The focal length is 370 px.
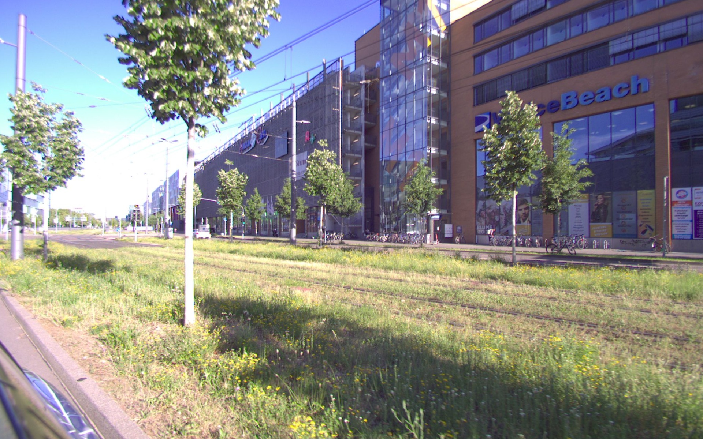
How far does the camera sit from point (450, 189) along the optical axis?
3962 cm

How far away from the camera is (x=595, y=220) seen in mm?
28813

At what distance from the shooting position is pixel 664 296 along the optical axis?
8472 millimetres

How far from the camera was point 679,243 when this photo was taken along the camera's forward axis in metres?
24.9

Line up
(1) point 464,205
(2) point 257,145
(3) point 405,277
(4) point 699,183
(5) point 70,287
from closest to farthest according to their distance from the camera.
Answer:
1. (5) point 70,287
2. (3) point 405,277
3. (4) point 699,183
4. (1) point 464,205
5. (2) point 257,145

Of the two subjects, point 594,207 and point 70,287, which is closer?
point 70,287

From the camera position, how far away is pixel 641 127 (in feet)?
96.2

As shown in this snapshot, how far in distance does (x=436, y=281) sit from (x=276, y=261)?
849 cm

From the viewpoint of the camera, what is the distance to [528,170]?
13367 mm

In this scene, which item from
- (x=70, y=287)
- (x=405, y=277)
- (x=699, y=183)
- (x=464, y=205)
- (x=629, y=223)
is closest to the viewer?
(x=70, y=287)

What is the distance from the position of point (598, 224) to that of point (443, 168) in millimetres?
15838

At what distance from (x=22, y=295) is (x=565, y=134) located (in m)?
26.1

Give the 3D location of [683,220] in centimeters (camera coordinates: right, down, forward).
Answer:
(2292, 14, 2480)

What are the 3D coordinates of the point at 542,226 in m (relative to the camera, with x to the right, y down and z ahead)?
(17.06, 0.74, 31.69)

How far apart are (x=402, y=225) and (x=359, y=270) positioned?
29591mm

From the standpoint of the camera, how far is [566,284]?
1000 centimetres

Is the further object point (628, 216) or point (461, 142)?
point (461, 142)

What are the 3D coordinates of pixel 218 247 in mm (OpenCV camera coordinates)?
(-9076, 1989, 26025)

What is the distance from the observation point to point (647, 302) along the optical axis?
773 centimetres

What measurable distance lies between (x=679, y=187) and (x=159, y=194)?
50463 millimetres

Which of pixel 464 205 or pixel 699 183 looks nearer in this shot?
pixel 699 183

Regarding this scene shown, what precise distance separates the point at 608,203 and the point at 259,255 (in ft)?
86.7

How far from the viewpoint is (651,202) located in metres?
26.1
